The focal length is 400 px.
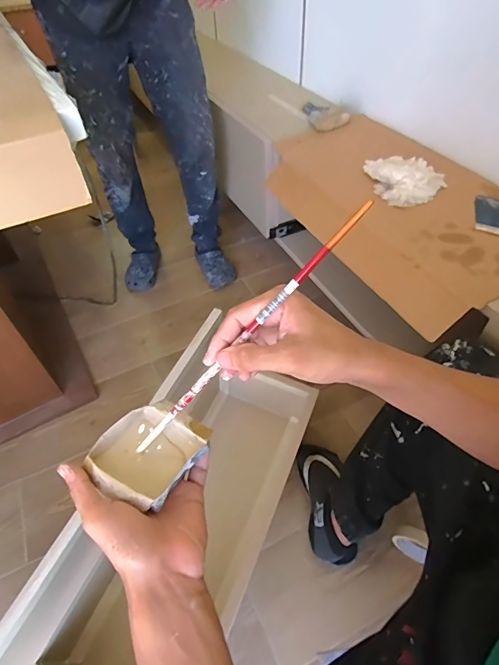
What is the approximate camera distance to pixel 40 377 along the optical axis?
102.6 cm

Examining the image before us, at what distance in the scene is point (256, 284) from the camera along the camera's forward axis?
53.82 inches

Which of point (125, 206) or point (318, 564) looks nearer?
point (318, 564)

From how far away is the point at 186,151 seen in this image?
3.749 ft

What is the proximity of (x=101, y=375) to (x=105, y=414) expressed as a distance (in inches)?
4.55

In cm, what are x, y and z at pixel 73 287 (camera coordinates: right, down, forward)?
(-66.9, -17.3, 151.4)

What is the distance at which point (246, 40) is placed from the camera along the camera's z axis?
151.7 centimetres

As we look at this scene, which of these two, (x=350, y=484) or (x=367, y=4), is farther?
(x=367, y=4)

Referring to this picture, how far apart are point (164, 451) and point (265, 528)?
53.8 cm

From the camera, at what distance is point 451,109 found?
1101 mm

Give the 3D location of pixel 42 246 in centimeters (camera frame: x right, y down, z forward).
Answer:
(-75.9, -31.8, 146.1)

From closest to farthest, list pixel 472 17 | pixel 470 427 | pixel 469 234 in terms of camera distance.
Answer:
pixel 470 427 → pixel 469 234 → pixel 472 17

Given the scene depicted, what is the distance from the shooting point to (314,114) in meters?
1.056

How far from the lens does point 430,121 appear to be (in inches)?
45.95

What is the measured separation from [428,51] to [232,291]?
84.6 centimetres

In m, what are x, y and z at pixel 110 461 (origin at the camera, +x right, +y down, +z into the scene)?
(-0.130, 0.121, 0.372)

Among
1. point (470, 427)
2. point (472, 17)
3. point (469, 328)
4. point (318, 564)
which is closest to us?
point (470, 427)

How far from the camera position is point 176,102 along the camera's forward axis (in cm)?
105.5

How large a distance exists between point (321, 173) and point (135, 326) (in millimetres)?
721

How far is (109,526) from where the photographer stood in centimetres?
31.1

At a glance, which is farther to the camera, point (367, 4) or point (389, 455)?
point (367, 4)

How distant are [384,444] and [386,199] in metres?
0.480

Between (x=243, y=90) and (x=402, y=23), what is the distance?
1.505 feet
